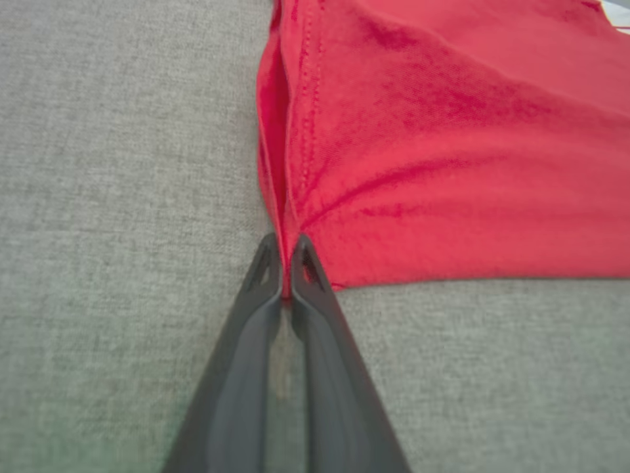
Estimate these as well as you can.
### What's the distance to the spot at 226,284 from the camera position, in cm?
8.8 cm

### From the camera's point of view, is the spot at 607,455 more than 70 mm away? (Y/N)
Y

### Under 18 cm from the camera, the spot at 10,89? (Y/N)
Y

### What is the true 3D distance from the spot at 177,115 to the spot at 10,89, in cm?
5.8 cm

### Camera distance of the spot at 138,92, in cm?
10.5 cm

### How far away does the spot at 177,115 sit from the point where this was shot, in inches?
4.1 in

